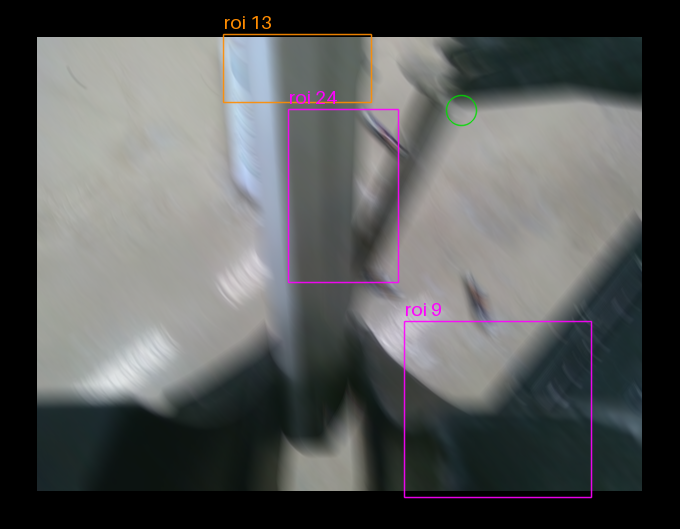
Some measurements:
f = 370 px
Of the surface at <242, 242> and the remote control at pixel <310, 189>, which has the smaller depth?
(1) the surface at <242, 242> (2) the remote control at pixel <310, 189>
2
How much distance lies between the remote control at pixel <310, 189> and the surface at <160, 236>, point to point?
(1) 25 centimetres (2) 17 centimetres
1
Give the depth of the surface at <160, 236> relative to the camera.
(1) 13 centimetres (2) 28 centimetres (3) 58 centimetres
2
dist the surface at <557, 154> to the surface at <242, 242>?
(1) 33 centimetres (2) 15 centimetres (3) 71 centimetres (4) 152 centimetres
1
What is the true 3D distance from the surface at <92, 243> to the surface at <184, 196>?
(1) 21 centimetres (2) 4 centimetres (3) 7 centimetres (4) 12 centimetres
3
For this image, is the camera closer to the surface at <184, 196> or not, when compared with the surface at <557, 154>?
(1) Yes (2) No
1
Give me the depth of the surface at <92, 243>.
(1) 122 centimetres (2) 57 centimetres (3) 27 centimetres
3
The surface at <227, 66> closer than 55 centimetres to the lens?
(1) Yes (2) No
1
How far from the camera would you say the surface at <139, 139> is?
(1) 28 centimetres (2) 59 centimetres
1
